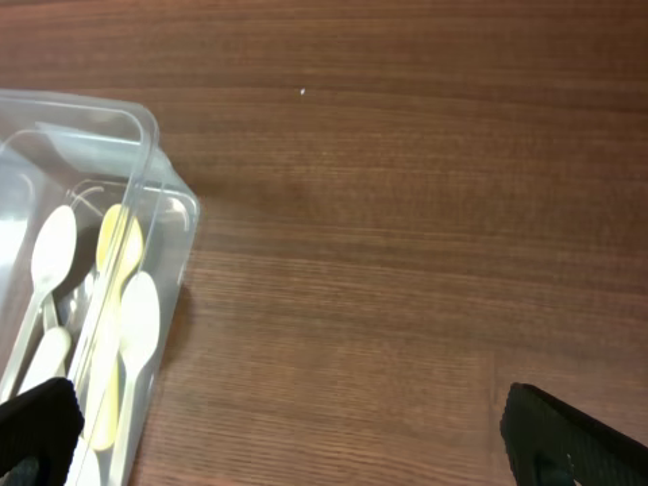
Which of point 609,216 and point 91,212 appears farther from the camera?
point 91,212

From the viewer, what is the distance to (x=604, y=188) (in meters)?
0.29

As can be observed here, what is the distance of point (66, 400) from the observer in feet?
0.28

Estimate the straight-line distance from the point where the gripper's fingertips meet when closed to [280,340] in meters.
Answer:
0.19

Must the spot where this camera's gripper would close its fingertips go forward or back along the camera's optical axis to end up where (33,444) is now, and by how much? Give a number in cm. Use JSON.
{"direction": "back", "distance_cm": 1.9}

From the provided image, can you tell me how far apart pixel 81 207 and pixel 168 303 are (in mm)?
109

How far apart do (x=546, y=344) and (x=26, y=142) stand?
0.35 meters

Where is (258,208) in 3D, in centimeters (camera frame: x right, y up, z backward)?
(-4.6, 2.4, -30.6)

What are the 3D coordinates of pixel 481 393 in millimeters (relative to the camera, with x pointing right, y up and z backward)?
(90, -87, -260)

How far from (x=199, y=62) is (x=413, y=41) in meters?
0.17

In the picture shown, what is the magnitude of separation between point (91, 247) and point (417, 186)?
23.0cm

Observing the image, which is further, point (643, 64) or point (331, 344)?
point (643, 64)

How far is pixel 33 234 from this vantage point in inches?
12.32

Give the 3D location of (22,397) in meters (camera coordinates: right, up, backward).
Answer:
(-0.056, -0.029, -0.076)

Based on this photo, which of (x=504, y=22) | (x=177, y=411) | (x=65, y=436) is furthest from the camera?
(x=504, y=22)

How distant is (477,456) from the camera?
25.1 centimetres

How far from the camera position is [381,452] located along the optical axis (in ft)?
0.84

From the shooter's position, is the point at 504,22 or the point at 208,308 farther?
the point at 504,22

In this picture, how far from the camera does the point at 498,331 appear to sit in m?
0.27

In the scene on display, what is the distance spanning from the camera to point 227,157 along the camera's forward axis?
12.59 inches

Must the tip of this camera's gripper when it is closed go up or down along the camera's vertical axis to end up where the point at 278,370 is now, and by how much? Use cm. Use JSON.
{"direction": "down", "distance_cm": 4.5}

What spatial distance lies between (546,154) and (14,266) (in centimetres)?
38.4

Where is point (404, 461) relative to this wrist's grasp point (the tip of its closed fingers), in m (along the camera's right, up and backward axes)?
(0.053, -0.090, -0.158)

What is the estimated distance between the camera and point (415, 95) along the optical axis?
321 millimetres

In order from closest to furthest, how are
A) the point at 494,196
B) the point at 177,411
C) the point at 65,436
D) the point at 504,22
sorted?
1. the point at 65,436
2. the point at 177,411
3. the point at 494,196
4. the point at 504,22

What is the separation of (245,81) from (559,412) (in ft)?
1.05

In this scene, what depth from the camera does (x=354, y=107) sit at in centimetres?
32.3
